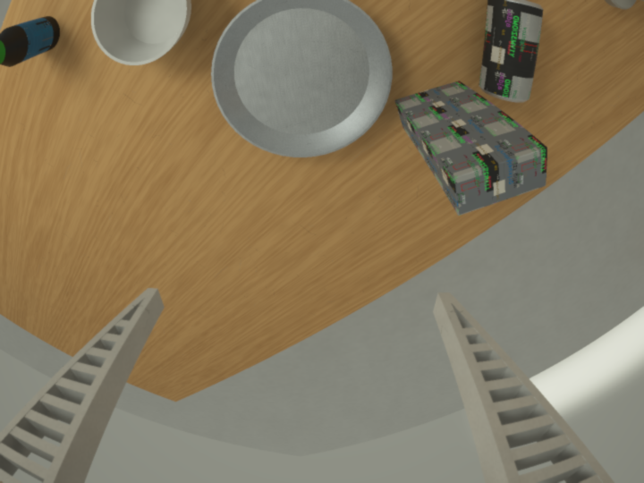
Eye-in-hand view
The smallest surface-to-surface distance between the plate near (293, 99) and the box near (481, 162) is 2 centimeters.
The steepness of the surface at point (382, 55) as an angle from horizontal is 49 degrees.
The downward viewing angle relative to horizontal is 48 degrees.
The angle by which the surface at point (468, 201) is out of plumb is 90 degrees.
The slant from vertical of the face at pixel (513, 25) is 57 degrees.
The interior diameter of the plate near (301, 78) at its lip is 20 centimeters.
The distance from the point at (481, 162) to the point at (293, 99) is 23 centimeters.
